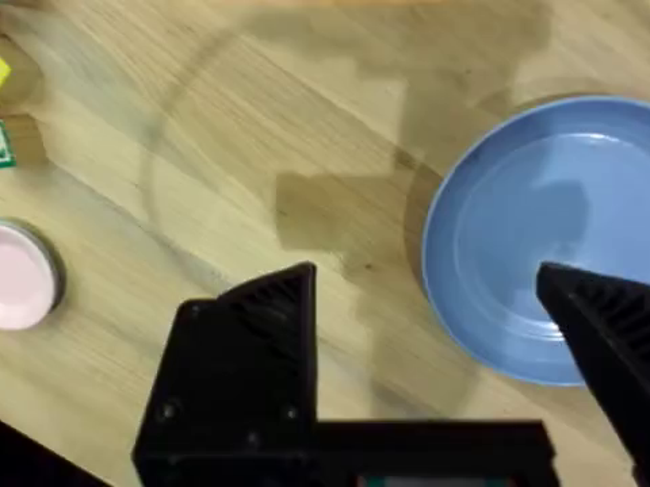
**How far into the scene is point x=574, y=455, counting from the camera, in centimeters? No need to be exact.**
Somewhere near 35 cm.

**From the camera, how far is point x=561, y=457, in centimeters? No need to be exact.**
Somewhere near 35 cm.

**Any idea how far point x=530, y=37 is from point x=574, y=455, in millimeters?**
Estimated: 284 mm.

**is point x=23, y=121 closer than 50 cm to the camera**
Yes

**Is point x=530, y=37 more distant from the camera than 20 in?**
No

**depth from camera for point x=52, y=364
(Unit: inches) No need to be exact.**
About 15 in.

